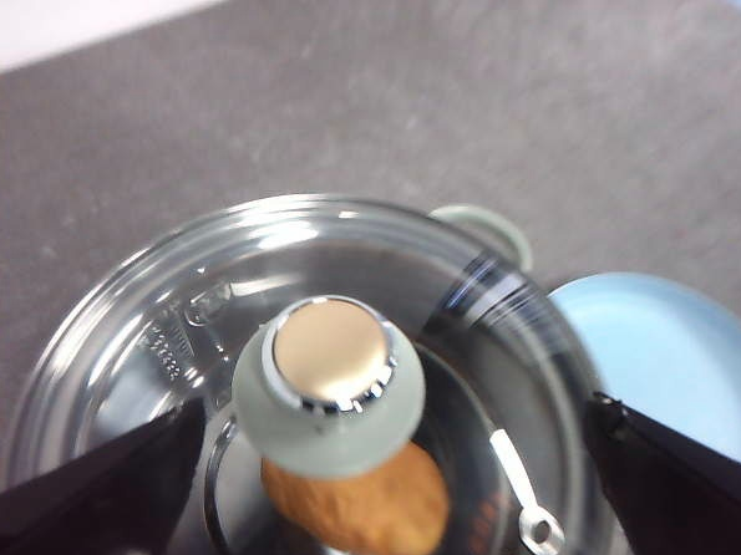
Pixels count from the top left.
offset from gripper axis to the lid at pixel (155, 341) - Left 11.6 centimeters; down 4.3 centimeters.
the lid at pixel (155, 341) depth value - 27.3 centimeters.
